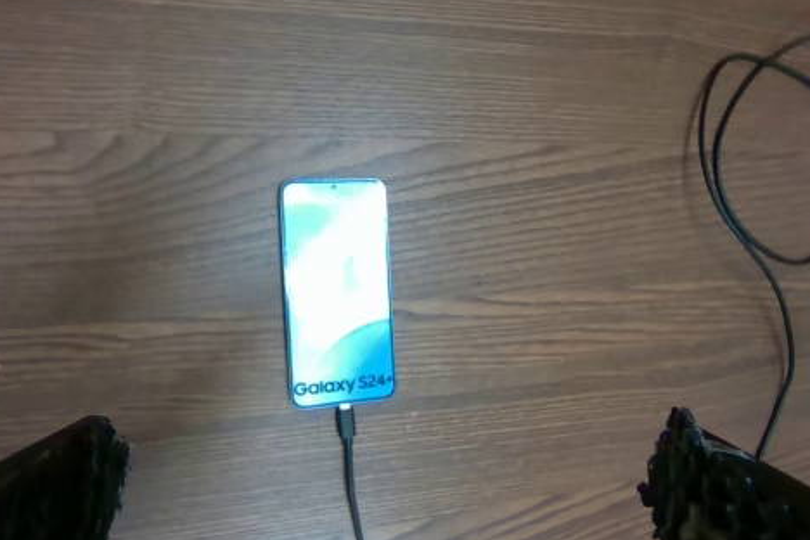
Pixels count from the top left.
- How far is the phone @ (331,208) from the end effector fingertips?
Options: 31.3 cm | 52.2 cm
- 31.3 cm
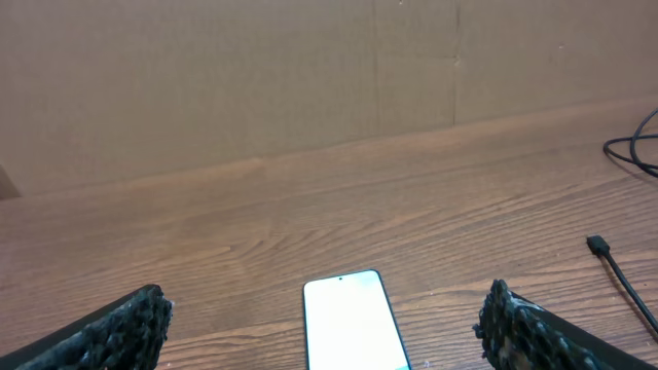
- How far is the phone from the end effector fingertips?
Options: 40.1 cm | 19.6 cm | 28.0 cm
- 19.6 cm
